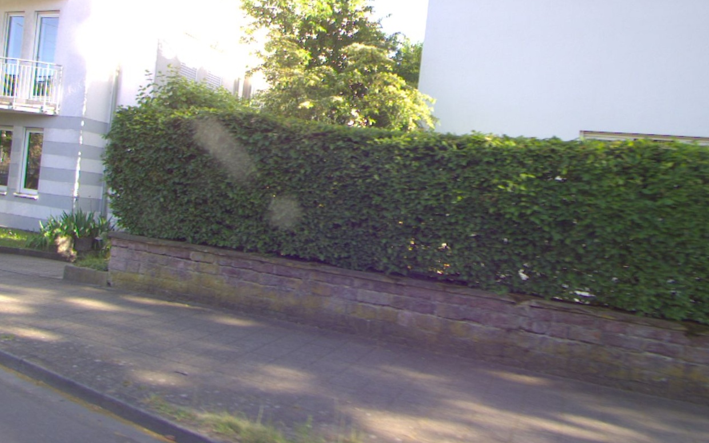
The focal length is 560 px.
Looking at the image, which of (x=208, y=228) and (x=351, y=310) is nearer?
(x=351, y=310)

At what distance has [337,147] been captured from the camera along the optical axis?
20.2 ft

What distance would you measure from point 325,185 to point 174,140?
217 cm

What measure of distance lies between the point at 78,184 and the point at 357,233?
966 centimetres

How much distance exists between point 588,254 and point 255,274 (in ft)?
11.8

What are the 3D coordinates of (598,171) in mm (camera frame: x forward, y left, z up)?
(5211, -2248, 444)

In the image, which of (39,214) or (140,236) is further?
(39,214)

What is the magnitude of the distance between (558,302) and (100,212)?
11.8 m

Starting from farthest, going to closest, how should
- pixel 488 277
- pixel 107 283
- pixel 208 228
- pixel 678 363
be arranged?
1. pixel 107 283
2. pixel 208 228
3. pixel 488 277
4. pixel 678 363

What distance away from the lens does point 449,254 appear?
573 cm

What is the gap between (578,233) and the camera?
529cm

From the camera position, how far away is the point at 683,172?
5.00 metres

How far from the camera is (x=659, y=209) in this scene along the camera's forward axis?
4.99 m

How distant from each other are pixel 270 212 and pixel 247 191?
0.36 metres

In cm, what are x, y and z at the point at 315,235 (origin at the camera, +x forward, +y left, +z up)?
(627, 43, -15)

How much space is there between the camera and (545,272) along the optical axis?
5474mm

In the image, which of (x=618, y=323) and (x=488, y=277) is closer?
(x=618, y=323)

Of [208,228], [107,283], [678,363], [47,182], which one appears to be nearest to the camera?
[678,363]

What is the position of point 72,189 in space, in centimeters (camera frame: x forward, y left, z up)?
(1316, 660, 72)

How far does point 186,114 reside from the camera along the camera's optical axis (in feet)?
23.1

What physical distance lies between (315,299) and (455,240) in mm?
1689

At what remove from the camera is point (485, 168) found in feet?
18.4

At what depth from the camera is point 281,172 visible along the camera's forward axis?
634 cm
